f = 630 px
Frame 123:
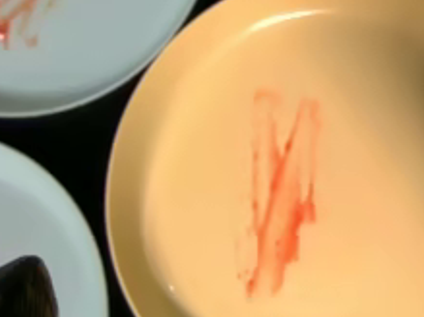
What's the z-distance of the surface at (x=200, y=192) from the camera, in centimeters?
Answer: 29.5 cm
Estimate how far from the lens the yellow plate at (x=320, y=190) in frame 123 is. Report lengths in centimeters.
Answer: 27.5 cm
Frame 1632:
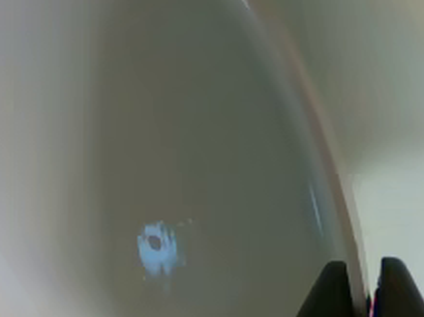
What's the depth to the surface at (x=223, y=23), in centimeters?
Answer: 12.2 cm
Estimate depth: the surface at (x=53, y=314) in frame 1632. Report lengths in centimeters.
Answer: 16.1 cm
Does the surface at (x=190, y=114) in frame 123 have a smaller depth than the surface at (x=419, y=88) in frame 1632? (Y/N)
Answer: N
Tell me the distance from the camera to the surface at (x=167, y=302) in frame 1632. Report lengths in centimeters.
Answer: 14.4 cm
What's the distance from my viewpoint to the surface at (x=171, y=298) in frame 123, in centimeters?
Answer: 28.8 cm
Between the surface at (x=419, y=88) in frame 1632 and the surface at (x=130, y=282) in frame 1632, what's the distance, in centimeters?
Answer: 8.7 cm
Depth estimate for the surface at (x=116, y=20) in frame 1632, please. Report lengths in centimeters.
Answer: 13.5 cm
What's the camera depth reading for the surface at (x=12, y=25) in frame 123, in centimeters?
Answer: 33.6 cm
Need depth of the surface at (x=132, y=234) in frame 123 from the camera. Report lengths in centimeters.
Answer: 29.6 cm
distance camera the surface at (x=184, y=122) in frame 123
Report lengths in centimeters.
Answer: 30.1 cm
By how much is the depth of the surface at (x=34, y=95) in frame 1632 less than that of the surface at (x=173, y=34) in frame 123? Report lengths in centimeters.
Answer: 14.8 cm
